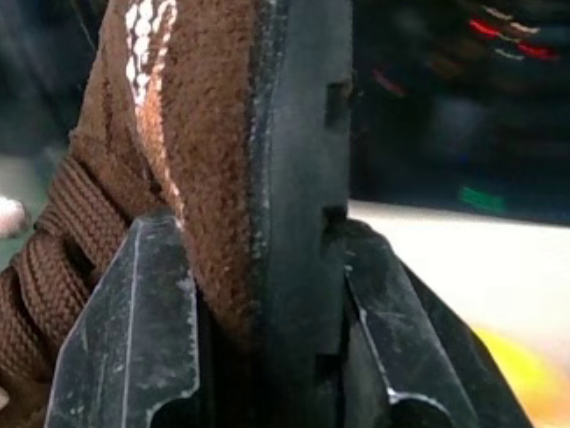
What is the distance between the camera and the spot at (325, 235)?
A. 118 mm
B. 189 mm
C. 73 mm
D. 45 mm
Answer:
C. 73 mm
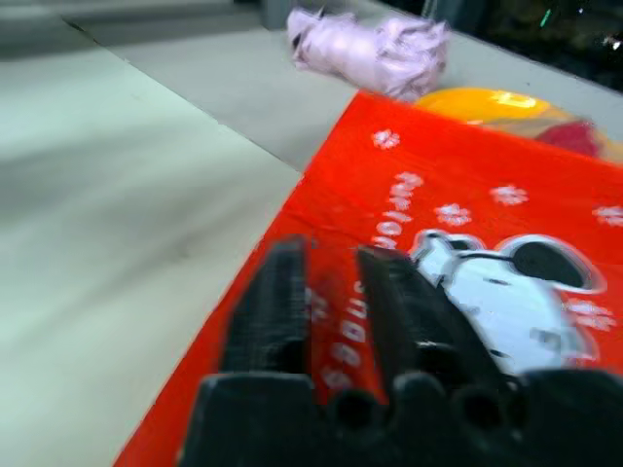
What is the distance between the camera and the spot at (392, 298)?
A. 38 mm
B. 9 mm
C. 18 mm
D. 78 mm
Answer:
D. 78 mm
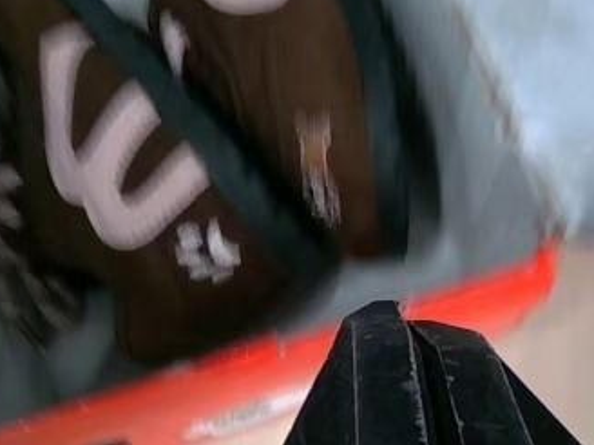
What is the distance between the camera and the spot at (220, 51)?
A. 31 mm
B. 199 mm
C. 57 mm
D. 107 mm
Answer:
B. 199 mm
